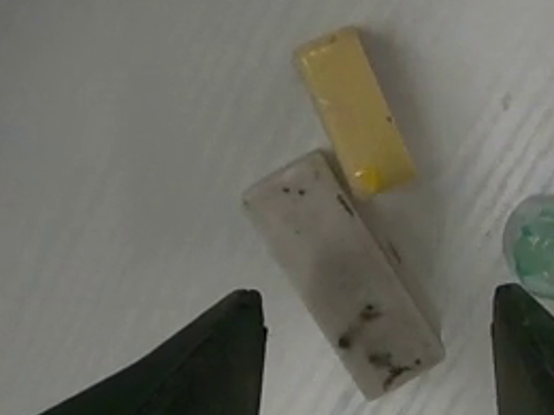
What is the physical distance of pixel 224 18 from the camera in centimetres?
18.1

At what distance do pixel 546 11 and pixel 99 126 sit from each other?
0.326ft

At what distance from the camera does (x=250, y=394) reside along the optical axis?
13.9cm

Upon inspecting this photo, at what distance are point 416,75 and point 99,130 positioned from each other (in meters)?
0.069

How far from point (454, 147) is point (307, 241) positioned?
38mm

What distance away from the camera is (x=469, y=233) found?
18.7cm

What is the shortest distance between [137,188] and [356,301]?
0.054 meters

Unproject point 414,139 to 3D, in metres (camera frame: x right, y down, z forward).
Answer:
(0.030, -0.015, 0.183)

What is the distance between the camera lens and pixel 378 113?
162 mm

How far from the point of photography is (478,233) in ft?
0.611

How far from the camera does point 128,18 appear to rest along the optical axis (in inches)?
7.20

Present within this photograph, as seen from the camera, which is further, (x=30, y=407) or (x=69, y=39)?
(x=30, y=407)

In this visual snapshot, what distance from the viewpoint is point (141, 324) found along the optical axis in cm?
19.8

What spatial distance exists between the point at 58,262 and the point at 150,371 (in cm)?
9.4

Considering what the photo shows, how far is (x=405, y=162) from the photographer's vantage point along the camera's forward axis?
0.164m

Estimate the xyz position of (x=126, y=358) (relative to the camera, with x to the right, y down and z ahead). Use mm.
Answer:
(-34, 35, 200)

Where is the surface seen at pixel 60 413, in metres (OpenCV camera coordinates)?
(-0.023, 0.022, 0.096)

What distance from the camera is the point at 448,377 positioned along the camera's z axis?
195mm

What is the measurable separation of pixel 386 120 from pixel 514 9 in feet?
0.134
